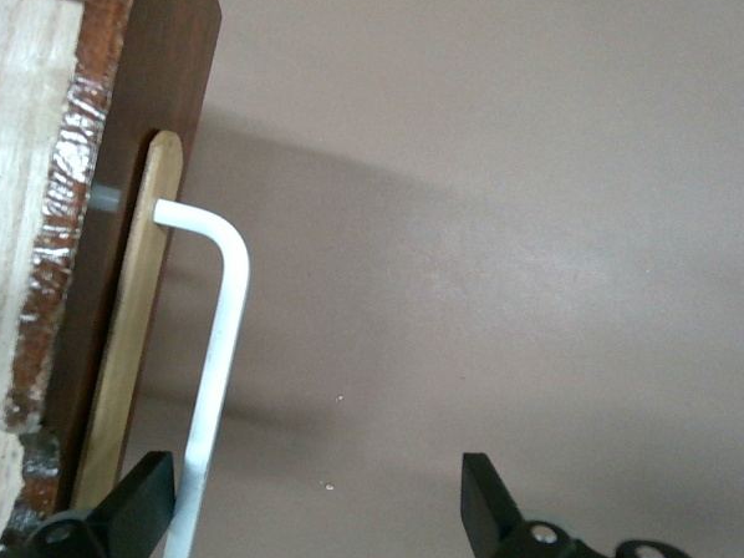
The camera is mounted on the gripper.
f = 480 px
whats the distance to the handle bar at x=224, y=351 from the gripper fingers
[mm] Digits only.
=> 57
